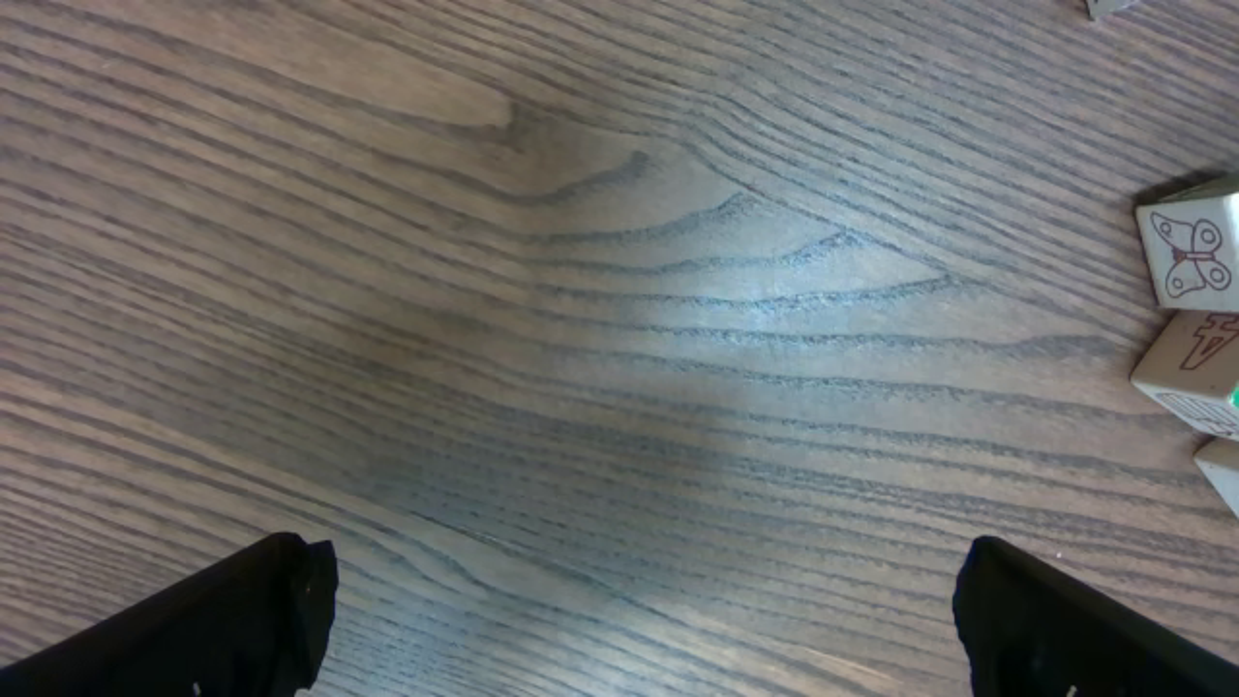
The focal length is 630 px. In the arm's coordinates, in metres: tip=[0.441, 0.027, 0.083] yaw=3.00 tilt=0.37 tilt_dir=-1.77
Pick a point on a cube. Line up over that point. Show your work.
Cube: at (1189, 223)
Where the gripper would land: (611, 440)
Gap right in the image ≈ 0.150 m
Gap up in the image ≈ 0.063 m
Image right, in the arm's axes = (cos(yaw), sin(yaw)) = (cos(3.00), sin(3.00)) = (-0.990, 0.141)
Image up, in the arm's axes = (-sin(yaw), cos(yaw)) = (-0.141, -0.990)
Move = gap right * image right + gap up * image up = 0.150 * (-0.990, 0.141) + 0.063 * (-0.141, -0.990) = (-0.157, -0.041) m
Target = tip + move = (0.441, 0.027) + (-0.157, -0.041) = (0.284, -0.014) m
Length of the move = sqrt((-0.157)^2 + (-0.041)^2) = 0.162 m
Lined up before the move (within 0.02 m)? 0.162 >= 0.02, so no
